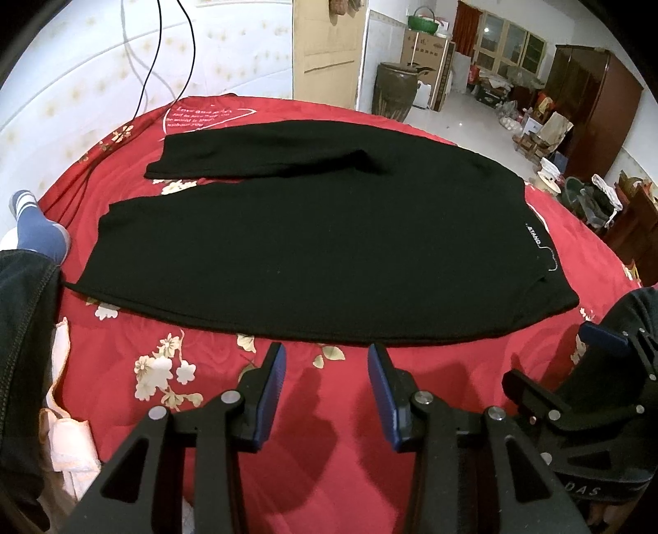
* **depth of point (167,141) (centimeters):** 31.1
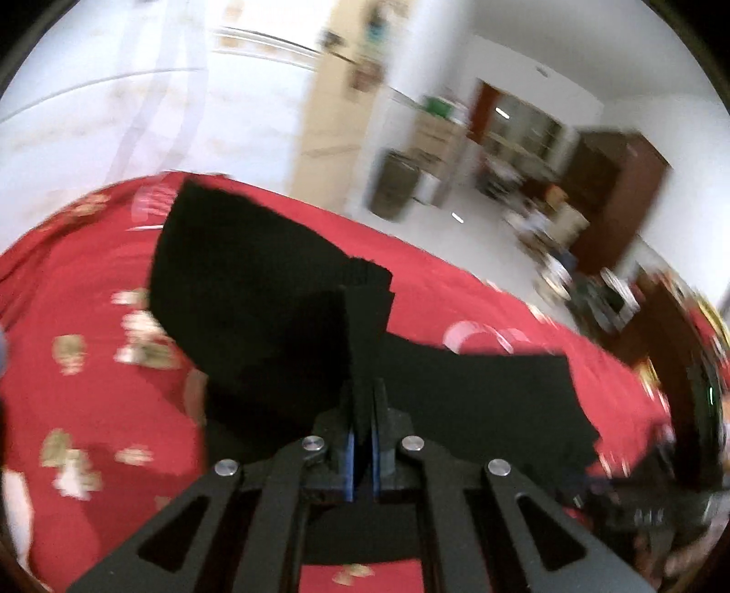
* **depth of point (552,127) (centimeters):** 307.6
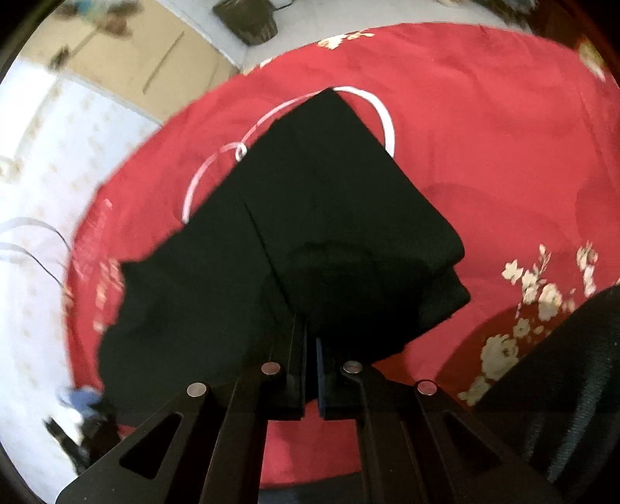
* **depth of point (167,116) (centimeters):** 76.8
